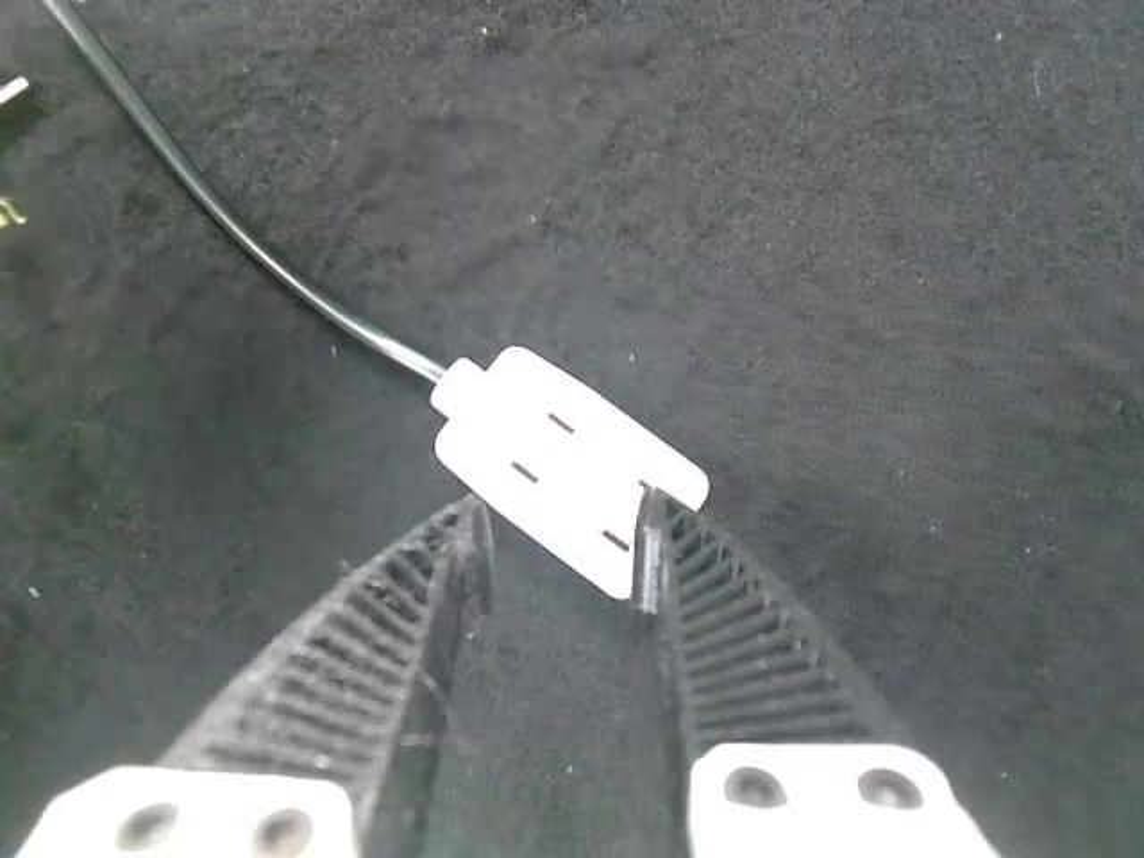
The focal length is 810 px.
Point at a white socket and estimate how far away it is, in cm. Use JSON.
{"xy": [556, 456], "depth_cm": 16.1}
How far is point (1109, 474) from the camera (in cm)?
17.8
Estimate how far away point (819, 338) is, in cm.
18.1
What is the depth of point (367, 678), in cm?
9.2
